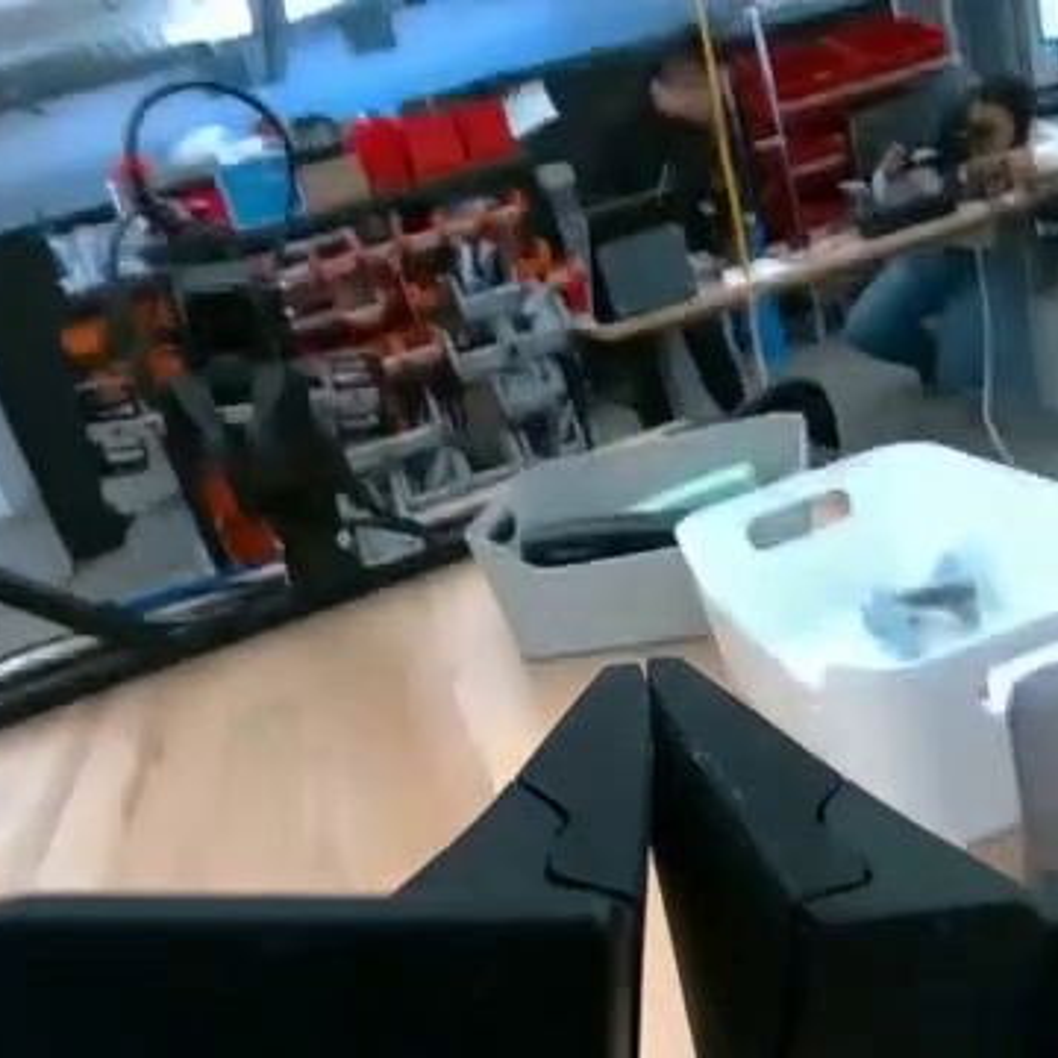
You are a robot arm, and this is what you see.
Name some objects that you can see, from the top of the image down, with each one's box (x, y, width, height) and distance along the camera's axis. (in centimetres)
red storage bin: [773, 44, 76, 59]; 451.1 cm
red storage bin: [453, 100, 64, 65]; 224.4 cm
red storage bin: [400, 112, 67, 73]; 222.9 cm
red storage bin: [353, 118, 58, 79]; 221.1 cm
gray plastic bin: [467, 414, 341, 247]; 52.2 cm

